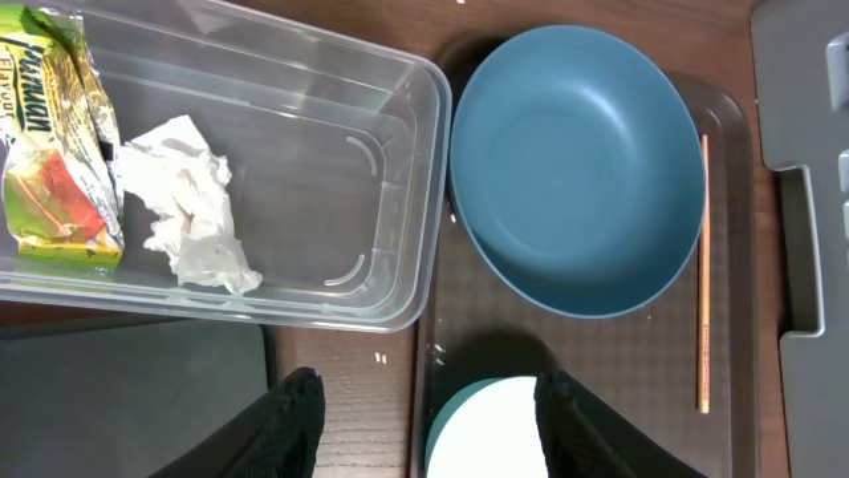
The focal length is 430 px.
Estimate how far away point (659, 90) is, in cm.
32.0
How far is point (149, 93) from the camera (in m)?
0.265
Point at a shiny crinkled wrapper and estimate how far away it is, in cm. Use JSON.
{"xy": [45, 146], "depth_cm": 20.0}
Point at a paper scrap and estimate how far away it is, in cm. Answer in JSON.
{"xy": [186, 199], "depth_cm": 23.1}
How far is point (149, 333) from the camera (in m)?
0.255
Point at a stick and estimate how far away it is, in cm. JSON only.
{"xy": [705, 266], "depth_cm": 37.2}
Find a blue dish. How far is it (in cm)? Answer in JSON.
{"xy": [576, 166], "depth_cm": 34.3}
